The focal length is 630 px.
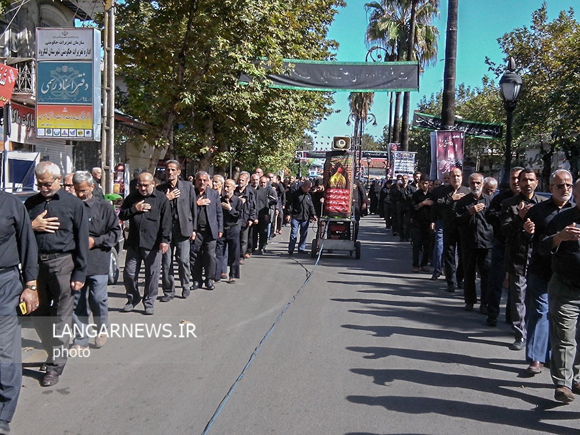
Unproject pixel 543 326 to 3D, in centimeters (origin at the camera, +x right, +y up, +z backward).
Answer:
(246, -106, -616)

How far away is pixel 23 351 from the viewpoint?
659cm

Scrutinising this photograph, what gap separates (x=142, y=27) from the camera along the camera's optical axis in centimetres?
1545

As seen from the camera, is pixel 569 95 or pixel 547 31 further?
pixel 547 31

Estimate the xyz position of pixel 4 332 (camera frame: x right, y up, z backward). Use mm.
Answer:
(-2110, -853, -4632)

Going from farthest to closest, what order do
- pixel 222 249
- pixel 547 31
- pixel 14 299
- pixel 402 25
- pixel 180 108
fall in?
pixel 402 25 > pixel 547 31 > pixel 180 108 > pixel 222 249 > pixel 14 299

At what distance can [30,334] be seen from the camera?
731 cm

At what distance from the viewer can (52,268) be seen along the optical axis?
18.5 feet

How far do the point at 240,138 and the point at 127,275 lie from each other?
1371 cm

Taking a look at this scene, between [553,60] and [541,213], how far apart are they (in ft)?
65.2

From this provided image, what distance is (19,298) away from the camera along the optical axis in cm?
493

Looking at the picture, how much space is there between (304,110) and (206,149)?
17.1 feet

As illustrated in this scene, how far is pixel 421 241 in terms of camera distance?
1309 centimetres

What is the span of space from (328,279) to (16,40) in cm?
1175

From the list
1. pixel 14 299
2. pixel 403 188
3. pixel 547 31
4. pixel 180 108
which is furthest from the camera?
pixel 547 31

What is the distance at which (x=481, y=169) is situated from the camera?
45.1 m

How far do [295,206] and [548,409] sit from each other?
10.6 metres

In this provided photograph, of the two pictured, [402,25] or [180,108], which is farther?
[402,25]

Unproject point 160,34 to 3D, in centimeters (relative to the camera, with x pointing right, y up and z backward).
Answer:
(-318, 448, -1542)

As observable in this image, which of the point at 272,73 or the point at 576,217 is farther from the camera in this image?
the point at 272,73

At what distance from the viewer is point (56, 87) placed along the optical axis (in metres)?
12.3

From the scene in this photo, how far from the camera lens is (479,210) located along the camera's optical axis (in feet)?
28.8

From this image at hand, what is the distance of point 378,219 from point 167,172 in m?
24.8
